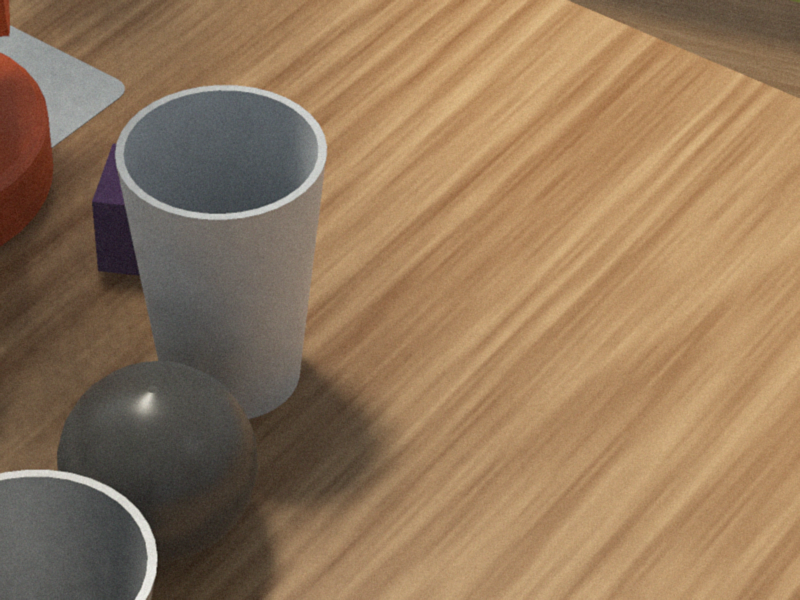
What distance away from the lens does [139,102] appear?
3.971ft

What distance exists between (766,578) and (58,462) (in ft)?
0.85

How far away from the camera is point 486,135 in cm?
119.6

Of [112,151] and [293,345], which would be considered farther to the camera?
[112,151]

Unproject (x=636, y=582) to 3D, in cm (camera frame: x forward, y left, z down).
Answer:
(100.7, -8.6, 10.3)

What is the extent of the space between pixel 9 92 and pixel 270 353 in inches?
7.60

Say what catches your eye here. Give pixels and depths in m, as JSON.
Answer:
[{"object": "cup", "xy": [231, 262], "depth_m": 0.999}]

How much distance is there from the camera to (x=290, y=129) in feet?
3.40

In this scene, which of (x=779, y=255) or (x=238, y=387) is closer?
(x=238, y=387)

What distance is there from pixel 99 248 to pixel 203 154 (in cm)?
9.0

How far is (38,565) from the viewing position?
37.75 inches

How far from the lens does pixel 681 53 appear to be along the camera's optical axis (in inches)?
48.82

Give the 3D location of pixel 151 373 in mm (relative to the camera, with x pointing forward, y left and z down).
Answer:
(983, 88, 26)

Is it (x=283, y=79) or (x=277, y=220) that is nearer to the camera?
(x=277, y=220)

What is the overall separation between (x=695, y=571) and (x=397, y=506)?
113 mm

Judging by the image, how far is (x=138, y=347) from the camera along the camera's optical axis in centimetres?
109.6

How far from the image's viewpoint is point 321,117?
47.40 inches

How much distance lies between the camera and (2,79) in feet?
3.82
